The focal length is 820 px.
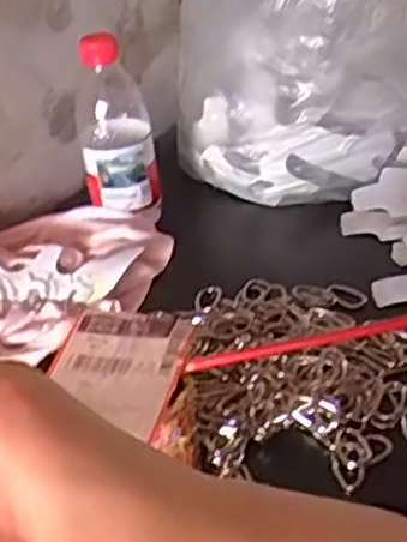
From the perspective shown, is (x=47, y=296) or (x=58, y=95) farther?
(x=58, y=95)

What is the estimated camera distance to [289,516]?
250 mm

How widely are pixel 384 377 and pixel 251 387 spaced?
9.4 cm

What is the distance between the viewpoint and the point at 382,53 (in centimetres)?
69.9

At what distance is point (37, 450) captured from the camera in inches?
8.14

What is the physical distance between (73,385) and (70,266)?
7.99 inches

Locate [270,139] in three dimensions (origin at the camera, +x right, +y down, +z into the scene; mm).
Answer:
(62, -120, 745)

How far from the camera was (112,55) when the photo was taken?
66.8 cm

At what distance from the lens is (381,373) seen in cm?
56.1

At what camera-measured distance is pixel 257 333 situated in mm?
594

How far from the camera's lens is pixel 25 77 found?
2.370ft

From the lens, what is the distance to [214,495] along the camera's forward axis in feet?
0.77

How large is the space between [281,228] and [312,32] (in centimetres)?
18.0

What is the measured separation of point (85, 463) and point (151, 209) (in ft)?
1.78

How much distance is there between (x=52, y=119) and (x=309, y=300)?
307 millimetres

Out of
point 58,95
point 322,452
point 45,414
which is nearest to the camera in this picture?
point 45,414

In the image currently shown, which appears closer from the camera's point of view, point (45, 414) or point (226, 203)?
point (45, 414)

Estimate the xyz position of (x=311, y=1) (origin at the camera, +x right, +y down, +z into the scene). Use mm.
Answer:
(89, -222, 665)

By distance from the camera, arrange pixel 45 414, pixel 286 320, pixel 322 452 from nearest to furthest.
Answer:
pixel 45 414
pixel 322 452
pixel 286 320

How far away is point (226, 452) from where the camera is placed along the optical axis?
512 millimetres

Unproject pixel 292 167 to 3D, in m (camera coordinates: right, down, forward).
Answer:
(0.082, -0.096, 0.750)

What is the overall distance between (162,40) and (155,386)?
0.51 meters

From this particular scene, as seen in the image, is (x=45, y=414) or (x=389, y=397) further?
(x=389, y=397)
